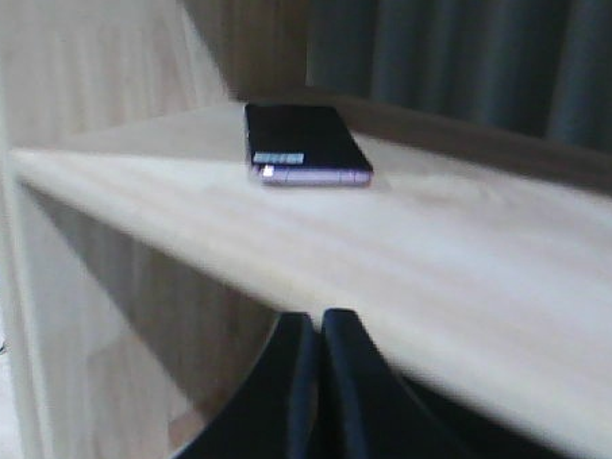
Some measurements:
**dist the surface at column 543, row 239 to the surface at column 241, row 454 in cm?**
~29.2 centimetres

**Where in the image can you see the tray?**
I'd need a view that shows the tray, and this one doesn't.

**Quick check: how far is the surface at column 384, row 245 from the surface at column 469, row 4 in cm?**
~37.6 centimetres

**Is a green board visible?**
no

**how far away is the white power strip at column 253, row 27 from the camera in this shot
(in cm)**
I can't see the white power strip here.

